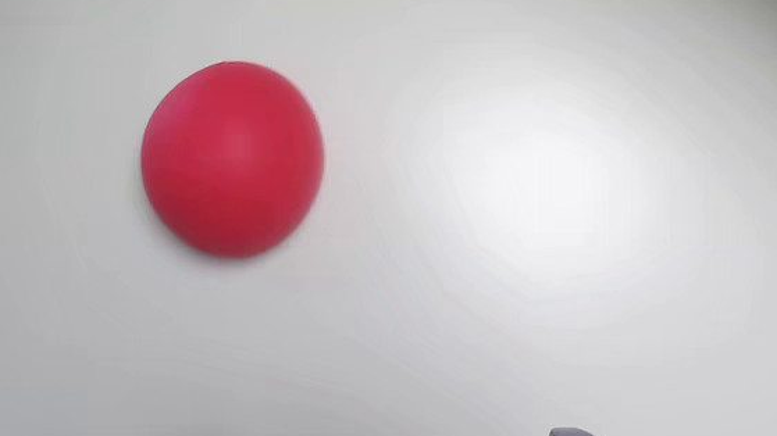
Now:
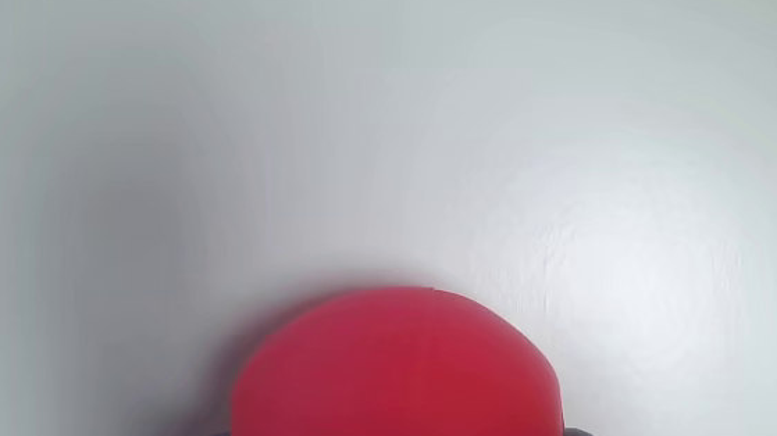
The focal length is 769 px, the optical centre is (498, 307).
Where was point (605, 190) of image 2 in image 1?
[382, 44]
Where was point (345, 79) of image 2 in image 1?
[247, 18]
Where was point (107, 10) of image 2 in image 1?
[117, 8]
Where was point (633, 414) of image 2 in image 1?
[413, 155]
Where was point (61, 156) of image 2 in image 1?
[100, 86]
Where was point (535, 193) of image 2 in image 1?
[346, 52]
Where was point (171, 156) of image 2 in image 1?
[162, 72]
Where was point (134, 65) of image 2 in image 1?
[136, 33]
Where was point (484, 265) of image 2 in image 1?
[324, 92]
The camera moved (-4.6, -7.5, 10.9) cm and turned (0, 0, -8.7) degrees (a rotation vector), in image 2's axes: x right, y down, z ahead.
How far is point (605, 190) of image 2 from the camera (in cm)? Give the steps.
Match in image 1: (382, 44)
Lens distortion: too large to triangulate
Depth: about 13.9 cm
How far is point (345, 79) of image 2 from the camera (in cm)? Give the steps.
Match in image 1: (247, 18)
Lens distortion: too large to triangulate
Depth: about 13.6 cm
